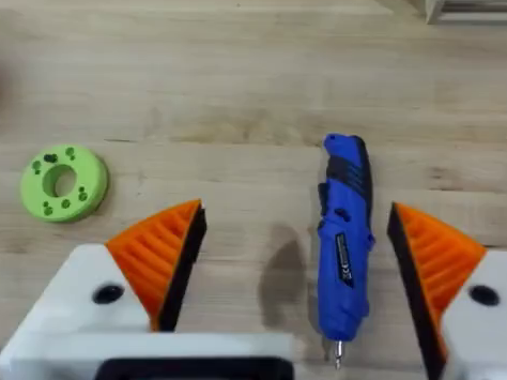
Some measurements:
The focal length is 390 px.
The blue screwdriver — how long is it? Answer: 20 centimetres
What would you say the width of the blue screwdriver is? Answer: 5 centimetres
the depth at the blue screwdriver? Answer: 39 centimetres
